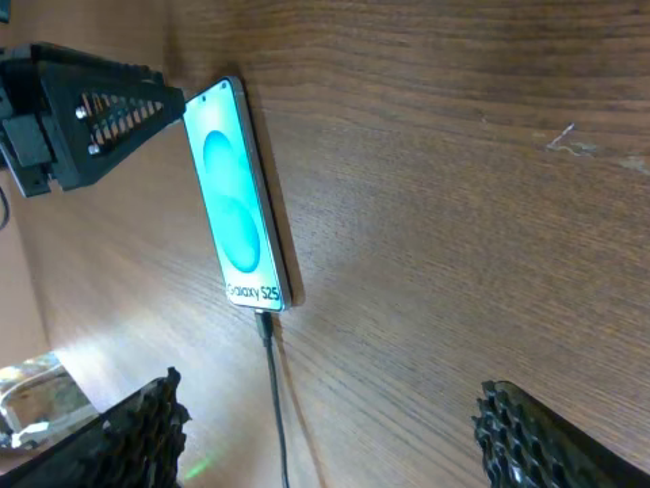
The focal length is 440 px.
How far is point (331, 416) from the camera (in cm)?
28.7
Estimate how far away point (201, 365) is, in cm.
40.8
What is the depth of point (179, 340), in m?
0.431
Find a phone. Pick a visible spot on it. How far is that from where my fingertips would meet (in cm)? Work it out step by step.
Where the fingertips would meet: at (330, 404), depth: about 9.5 cm
Phone: at (217, 117), depth: about 27.6 cm
Ahead = object depth - fingertip depth = 27.6 - 9.5 = 18.1 cm
Right of the fingertips: about -7.2 cm
Down from the fingertips: about -11.4 cm
Distance = sqrt(ahead^2 + right^2 + down^2) = sqrt(18.1^2 + (-7.2)^2 + (-11.4)^2) = 22.6 cm
